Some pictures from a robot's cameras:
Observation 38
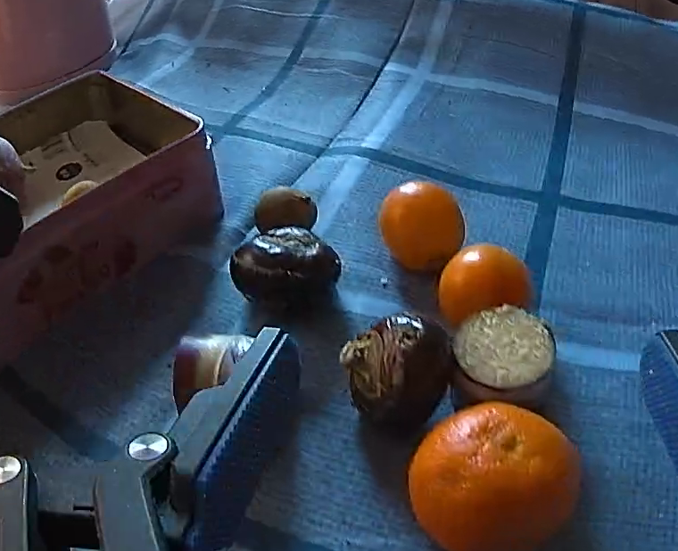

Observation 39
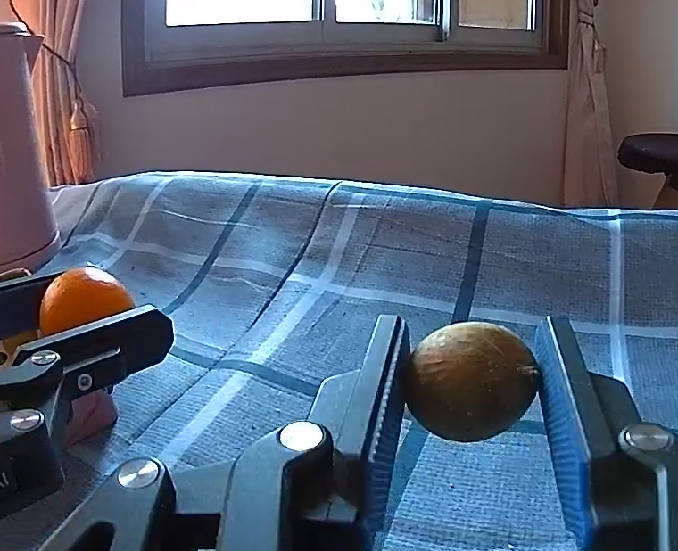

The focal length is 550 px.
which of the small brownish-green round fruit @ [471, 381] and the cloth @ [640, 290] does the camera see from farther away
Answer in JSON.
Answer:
{"answer": "cloth"}
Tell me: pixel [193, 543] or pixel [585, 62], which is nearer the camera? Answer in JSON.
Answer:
{"answer": "pixel [193, 543]"}
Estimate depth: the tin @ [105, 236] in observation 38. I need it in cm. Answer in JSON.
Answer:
{"answer_cm": 23}
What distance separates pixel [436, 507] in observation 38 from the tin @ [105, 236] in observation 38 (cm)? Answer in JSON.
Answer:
{"answer_cm": 17}
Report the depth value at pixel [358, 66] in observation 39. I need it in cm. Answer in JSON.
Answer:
{"answer_cm": 151}
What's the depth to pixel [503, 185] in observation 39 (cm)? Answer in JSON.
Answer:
{"answer_cm": 206}
